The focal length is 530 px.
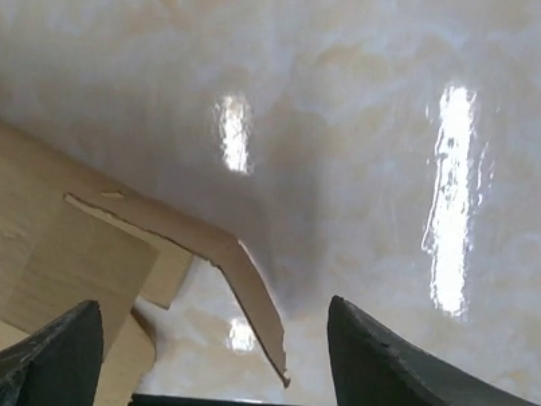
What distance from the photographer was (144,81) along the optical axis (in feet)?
0.833

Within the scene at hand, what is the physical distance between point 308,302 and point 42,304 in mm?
134

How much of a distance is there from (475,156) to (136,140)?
159 mm

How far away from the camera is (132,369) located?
27.3cm

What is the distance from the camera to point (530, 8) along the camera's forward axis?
232mm

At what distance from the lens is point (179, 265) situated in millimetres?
264

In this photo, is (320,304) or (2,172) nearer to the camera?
(2,172)

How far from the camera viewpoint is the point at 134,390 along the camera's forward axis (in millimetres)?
276

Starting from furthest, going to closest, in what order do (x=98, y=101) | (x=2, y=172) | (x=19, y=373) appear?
(x=98, y=101) → (x=2, y=172) → (x=19, y=373)

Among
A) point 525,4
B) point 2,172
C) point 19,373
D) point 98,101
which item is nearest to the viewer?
point 19,373

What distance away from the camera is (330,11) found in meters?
0.240

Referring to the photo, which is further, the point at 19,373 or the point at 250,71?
the point at 250,71

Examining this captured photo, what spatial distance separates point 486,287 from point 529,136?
71 millimetres

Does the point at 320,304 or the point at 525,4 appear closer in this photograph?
the point at 525,4

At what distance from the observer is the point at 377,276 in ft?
0.845

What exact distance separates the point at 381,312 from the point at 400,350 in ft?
0.525

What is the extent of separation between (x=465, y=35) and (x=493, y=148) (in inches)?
1.98

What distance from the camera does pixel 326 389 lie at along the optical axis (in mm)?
270

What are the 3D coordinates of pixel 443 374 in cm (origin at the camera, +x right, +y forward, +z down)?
(3.1, 9.4, 3.0)

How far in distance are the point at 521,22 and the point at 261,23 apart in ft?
0.361

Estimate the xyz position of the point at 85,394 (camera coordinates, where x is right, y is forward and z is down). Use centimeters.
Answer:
(-4.4, 11.9, 4.6)

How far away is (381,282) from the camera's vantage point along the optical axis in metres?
0.258

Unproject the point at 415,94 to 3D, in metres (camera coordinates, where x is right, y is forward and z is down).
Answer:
(0.064, 0.242, -0.048)
